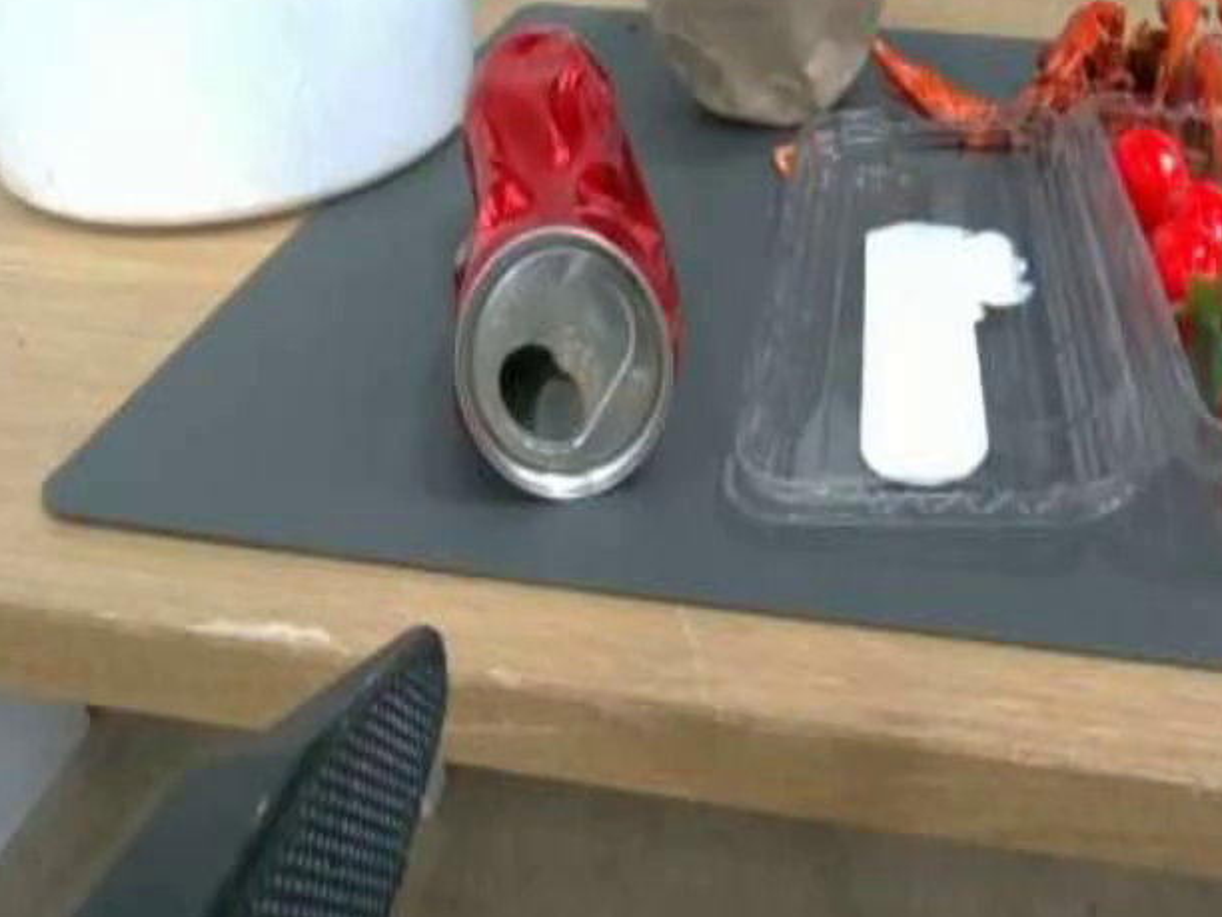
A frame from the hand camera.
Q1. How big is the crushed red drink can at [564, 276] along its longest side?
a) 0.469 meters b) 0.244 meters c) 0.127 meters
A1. c

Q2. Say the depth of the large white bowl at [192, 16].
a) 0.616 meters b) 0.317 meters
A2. b

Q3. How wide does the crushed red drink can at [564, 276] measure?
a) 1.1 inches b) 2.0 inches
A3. b

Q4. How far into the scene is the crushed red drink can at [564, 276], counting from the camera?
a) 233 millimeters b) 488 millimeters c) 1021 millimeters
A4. a

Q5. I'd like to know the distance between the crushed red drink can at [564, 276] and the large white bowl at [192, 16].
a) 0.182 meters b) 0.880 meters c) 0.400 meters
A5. a

